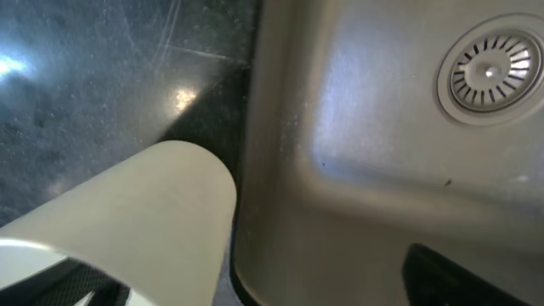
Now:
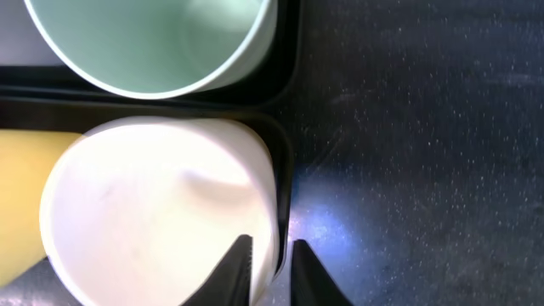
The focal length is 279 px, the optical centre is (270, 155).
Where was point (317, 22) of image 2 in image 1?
out of view
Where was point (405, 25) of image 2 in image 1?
out of view
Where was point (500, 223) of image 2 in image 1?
out of view
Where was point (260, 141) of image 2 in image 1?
out of view
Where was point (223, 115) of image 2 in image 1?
out of view
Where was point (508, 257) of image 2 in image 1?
out of view
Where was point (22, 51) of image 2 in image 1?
out of view
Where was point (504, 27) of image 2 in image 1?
out of view
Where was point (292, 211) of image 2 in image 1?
out of view
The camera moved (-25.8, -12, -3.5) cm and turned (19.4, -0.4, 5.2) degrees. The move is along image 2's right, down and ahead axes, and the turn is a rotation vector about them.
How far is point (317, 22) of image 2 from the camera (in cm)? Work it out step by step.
Same point in image 1: out of view, so can't triangulate
Estimated depth ≈ 14.7 cm
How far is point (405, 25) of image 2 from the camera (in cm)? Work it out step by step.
Same point in image 1: out of view, so can't triangulate
Estimated depth ≈ 14.3 cm
